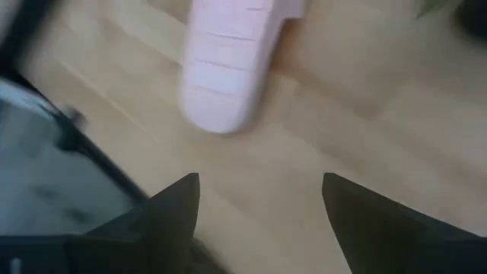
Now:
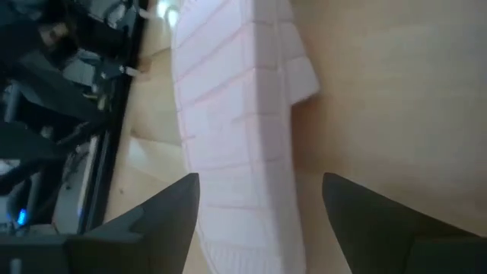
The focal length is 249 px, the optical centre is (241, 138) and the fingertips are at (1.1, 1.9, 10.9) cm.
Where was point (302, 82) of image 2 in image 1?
[295, 6]
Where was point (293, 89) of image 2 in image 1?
[289, 7]
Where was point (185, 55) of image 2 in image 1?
out of view
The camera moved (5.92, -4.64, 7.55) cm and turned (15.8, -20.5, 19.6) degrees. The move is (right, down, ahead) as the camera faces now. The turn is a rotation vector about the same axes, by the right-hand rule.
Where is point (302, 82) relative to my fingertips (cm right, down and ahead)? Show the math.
In image 1: (295, 6)
Lens distortion: small
With the camera's turn undone = (295, 6) rotated by (-15.8, 20.5, -19.6) degrees = (347, 49)
Parallax in x = 347 − 302 = 45 px
Pixels from centre = 347 − 241 = 106 px
Depth = (focal length × move right − pixels from centre × move ahead) ÷ parallax = (249 × 5.92 − 106 × 7.55) ÷ 45 = (1474.08 − 800.3) ÷ 45 = 673.78 ÷ 45 = 15.0 cm
Right of the camera = (x − centre x) × depth ÷ focal length = (302 − 241) × 15.0 ÷ 249 = 3.7 cm
Down from the camera = (y − centre y) × depth ÷ focal length = (82 − 138) × 15.0 ÷ 249 = -3.4 cm
From the fingertips = (right, down, depth) − fingertips = (3.7, -3.4, 15.0) − (1.1, 1.9, 10.9) = (2.6, -5.3, 4.1) cm
Between the fingers? no
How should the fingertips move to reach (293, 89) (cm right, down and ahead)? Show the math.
In image 1: (289, 7)
Lens distortion: small
With the camera's turn undone = (289, 7) rotated by (-15.8, 20.5, -19.6) degrees = (342, 53)
Parallax in x = 342 − 293 = 49 px
Pixels from centre = 342 − 241 = 101 px
Depth = (focal length × move right − pixels from centre × move ahead) ÷ parallax = (249 × 5.92 − 101 × 7.55) ÷ 49 = (1474.08 − 762.55) ÷ 49 = 711.53 ÷ 49 = 14.5 cm
Right of the camera = (x − centre x) × depth ÷ focal length = (293 − 241) × 14.5 ÷ 249 = 3.0 cm
Down from the camera = (y − centre y) × depth ÷ focal length = (89 − 138) × 14.5 ÷ 249 = -2.9 cm
From the fingertips = (right, down, depth) − fingertips = (3.0, -2.9, 14.5) − (1.1, 1.9, 10.9) = (1.9, -4.8, 3.6) cm
Between the fingers? no
